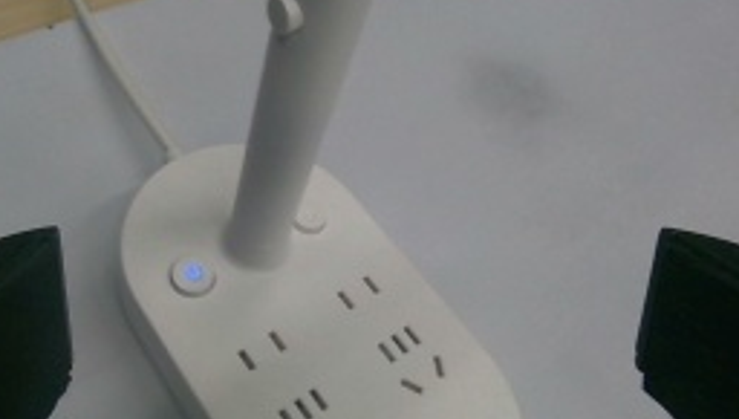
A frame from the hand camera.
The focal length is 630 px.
Which has the larger depth value, the small lit button at [194, 278] or the stem at [290, 111]? Answer in a sentence.
Answer:
The small lit button is further away.
what is distance of the point at [711, 218] to the camera
In cm, please. Tell me briefly.
Answer:
Maybe 36.4 centimetres.
I'm trying to tell which is farther from the camera, the point at [122, 62] or the point at [581, 148]. Answer in a sentence.
Answer:
I think the point at [581, 148].
Can you tell me whether the point at [111, 119] or the point at [451, 108] is closer to the camera? Tell me briefly.
Answer:
The point at [111, 119], by the look of it.
Is the point at [36, 333] at a shallower depth than the point at [474, 348]? Write 1 for yes and 0 for no.
Answer:
1
